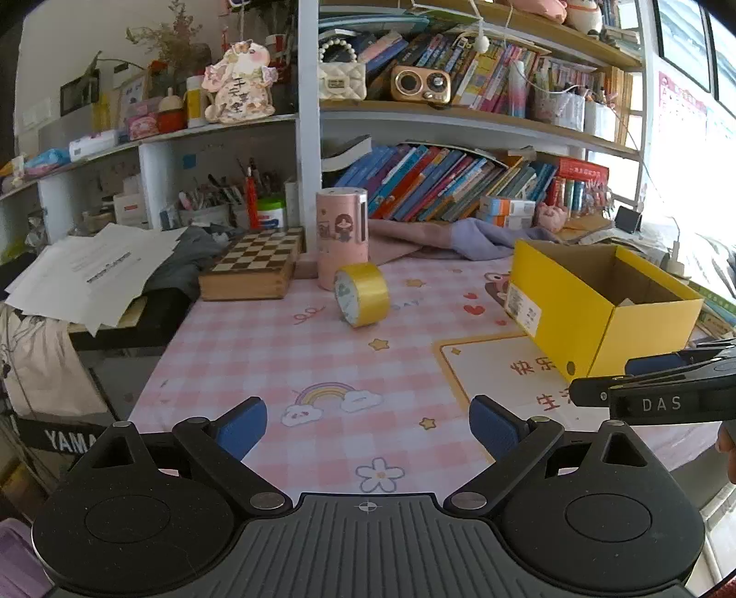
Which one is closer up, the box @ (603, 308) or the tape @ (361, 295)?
box
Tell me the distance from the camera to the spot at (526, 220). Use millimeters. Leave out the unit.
796
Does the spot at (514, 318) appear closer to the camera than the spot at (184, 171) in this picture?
Yes
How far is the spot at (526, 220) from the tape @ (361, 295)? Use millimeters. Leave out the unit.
601
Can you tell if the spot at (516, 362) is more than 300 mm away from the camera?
Yes
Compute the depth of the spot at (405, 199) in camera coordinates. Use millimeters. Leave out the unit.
791
